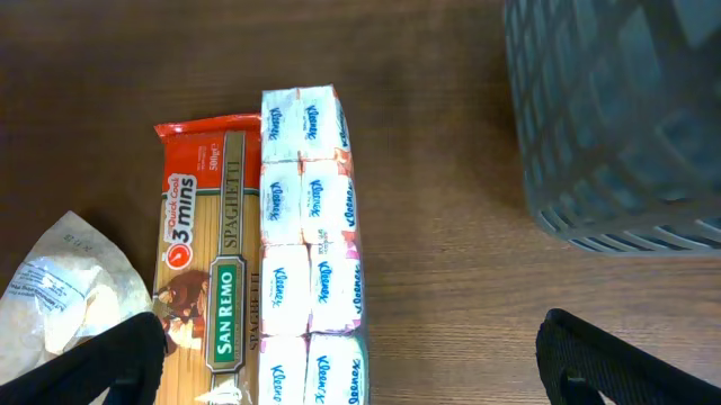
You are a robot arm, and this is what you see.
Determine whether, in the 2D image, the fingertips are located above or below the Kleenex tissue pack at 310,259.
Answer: Below
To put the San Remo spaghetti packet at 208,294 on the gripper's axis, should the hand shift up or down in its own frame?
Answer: Down
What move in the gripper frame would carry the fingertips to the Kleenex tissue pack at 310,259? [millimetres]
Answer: Left by 31 millimetres, down by 57 millimetres and forward by 115 millimetres
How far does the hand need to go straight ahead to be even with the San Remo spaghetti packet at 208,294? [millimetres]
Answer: About 133 millimetres
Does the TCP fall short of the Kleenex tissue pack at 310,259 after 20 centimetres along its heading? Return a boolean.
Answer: False
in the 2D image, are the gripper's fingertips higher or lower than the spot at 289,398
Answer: Higher
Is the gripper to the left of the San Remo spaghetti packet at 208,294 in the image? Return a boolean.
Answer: False
